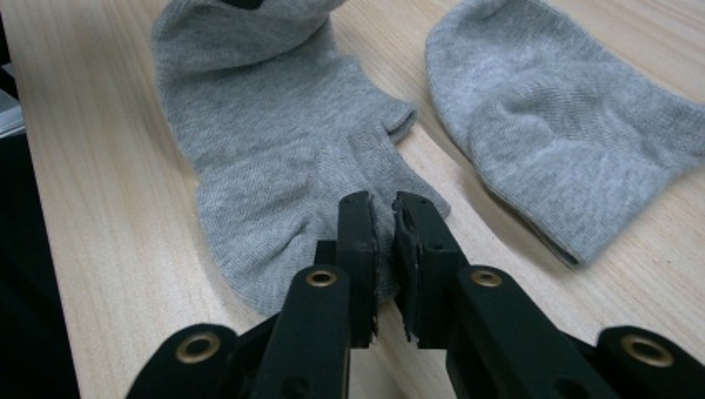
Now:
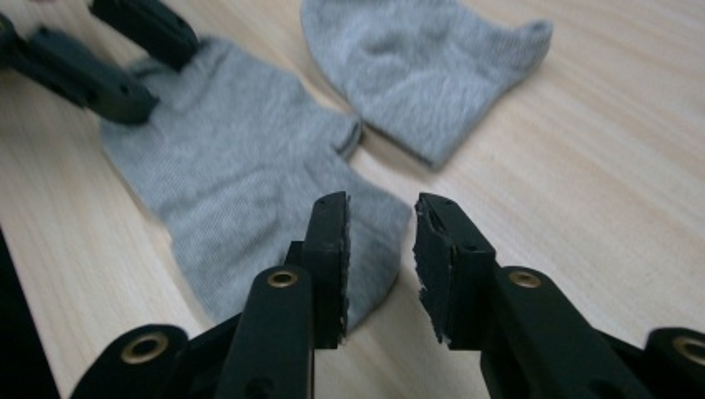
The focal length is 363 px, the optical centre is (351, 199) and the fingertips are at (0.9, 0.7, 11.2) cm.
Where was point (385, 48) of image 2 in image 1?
[529, 106]
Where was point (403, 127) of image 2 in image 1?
[547, 211]
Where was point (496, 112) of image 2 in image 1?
[666, 200]
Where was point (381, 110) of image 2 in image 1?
[519, 185]
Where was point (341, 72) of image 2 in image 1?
[466, 124]
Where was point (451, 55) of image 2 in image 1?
[607, 124]
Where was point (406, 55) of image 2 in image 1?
[552, 117]
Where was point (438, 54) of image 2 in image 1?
[591, 120]
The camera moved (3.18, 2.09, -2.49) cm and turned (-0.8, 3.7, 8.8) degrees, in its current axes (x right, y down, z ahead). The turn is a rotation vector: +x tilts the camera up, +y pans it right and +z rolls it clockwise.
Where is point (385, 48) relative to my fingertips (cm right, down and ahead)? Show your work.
Match in image 1: (529, 106)
Lens distortion: small
Corrected for the turn = (529, 106) rotated by (0.8, -3.7, -8.8) degrees = (485, 79)
Shift in x = 485 - 385 = 100 px
Pixels from centre = 485 - 351 = 134 px
Depth = (focal length * move right - pixels from centre * move ahead) / shift = (363 * 3.18 - 134 * (-2.49)) / 100 = (1154.34 - (-333.66)) / 100 = 1488 / 100 = 14.9 cm
Right of the camera = (x - centre x) * depth / focal length = (385 - 351) * 14.9 / 363 = 1.4 cm
Down from the camera = (y - centre y) * depth / focal length = (48 - 199) * 14.9 / 363 = -6.2 cm
Offset = (right, down, depth) - fingertips = (1.4, -6.2, 14.9) - (0.9, 0.7, 11.2) = (0.5, -6.9, 3.7) cm
Between the fingers? no
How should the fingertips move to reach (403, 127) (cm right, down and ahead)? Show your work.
Match in image 1: (547, 211)
Lens distortion: small
Corrected for the turn = (547, 211) rotated by (0.8, -3.7, -8.8) degrees = (517, 178)
Shift in x = 517 - 403 = 114 px
Pixels from centre = 517 - 351 = 166 px
Depth = (focal length * move right - pixels from centre * move ahead) / shift = (363 * 3.18 - 166 * (-2.49)) / 114 = (1154.34 - (-413.34)) / 114 = 1567.68 / 114 = 13.8 cm
Right of the camera = (x - centre x) * depth / focal length = (403 - 351) * 13.8 / 363 = 2.0 cm
Down from the camera = (y - centre y) * depth / focal length = (127 - 199) * 13.8 / 363 = -2.7 cm
Offset = (right, down, depth) - fingertips = (2.0, -2.7, 13.8) - (0.9, 0.7, 11.2) = (1.1, -3.4, 2.6) cm
Between the fingers? no
